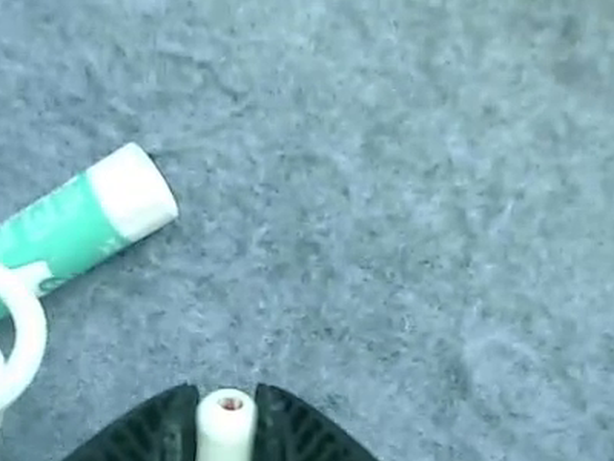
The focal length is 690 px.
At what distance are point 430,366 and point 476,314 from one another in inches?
0.67

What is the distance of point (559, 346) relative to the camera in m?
0.17

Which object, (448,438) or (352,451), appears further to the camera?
(448,438)

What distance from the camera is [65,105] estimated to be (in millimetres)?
166

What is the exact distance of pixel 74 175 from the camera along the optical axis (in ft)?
0.55

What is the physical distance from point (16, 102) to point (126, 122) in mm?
27

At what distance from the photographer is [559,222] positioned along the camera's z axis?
16.9 cm

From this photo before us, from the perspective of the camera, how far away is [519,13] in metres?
0.17

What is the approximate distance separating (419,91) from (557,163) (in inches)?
1.44

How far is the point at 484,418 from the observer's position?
171 millimetres

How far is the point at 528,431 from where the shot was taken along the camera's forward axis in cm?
17.1

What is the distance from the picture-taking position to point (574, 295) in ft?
0.56

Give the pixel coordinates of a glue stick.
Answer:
[36,252]

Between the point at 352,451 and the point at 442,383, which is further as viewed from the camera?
the point at 442,383

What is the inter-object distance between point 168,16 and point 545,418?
0.436ft

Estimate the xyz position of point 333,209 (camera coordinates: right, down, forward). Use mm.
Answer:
(6, -5, 168)

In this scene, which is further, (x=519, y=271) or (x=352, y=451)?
(x=519, y=271)

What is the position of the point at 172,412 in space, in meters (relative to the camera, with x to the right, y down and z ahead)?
(-0.024, 0.032, 0.119)
